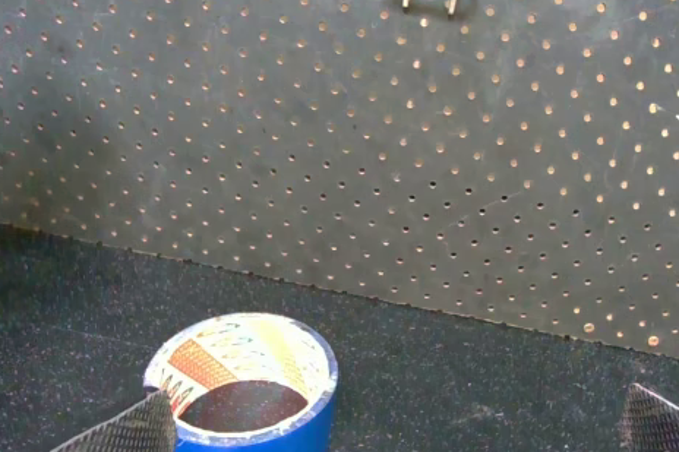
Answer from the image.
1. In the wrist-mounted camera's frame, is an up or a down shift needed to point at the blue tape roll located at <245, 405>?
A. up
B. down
B
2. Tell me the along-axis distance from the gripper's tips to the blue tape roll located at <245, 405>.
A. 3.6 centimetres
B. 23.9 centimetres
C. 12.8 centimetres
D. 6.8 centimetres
C
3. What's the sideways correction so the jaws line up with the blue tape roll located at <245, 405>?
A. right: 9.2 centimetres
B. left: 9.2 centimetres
B
